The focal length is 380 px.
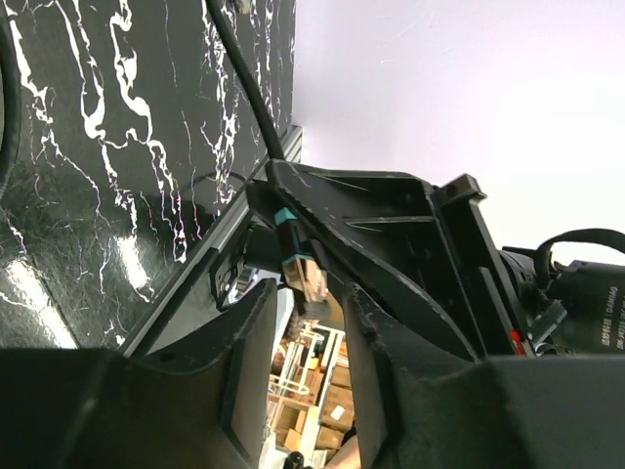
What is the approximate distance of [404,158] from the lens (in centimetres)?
75.1

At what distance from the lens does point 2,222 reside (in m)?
0.194

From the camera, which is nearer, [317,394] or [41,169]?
[41,169]

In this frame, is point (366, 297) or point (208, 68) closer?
point (366, 297)

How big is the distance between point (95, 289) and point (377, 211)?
0.219 metres

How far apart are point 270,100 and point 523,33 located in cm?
39.1

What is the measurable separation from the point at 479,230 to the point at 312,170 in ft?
0.274

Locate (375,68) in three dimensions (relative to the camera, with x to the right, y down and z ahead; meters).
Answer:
(0.106, -0.291, 0.652)

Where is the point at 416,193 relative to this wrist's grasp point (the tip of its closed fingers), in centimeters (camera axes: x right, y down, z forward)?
(5.2, -4.1, 3.6)

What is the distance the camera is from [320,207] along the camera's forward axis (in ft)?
0.497

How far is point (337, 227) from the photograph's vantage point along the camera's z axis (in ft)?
0.496

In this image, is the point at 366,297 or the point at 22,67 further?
the point at 22,67

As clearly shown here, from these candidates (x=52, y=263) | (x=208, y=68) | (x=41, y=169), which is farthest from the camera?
(x=208, y=68)

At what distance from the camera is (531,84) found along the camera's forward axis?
60.0cm

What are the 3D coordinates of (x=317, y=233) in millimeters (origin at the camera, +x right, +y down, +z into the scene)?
(2, -2, 150)

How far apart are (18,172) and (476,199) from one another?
9.21 inches

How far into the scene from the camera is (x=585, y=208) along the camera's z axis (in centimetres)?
70.6

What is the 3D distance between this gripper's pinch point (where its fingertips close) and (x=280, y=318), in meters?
0.862

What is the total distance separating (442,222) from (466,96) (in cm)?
55.3

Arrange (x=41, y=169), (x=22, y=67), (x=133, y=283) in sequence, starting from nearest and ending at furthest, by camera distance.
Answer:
(x=22, y=67) → (x=41, y=169) → (x=133, y=283)

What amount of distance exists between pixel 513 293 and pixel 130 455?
0.168m

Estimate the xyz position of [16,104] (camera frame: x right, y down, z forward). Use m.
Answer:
(-0.149, -0.067, 0.188)

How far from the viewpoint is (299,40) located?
2.116 feet

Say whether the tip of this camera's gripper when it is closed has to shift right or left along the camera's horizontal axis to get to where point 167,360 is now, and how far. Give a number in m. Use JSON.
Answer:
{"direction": "left", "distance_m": 0.024}

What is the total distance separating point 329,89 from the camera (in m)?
0.697

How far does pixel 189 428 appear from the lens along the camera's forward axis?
0.192 feet

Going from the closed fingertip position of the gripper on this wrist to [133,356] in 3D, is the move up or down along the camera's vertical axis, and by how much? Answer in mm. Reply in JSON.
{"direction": "down", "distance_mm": 90}
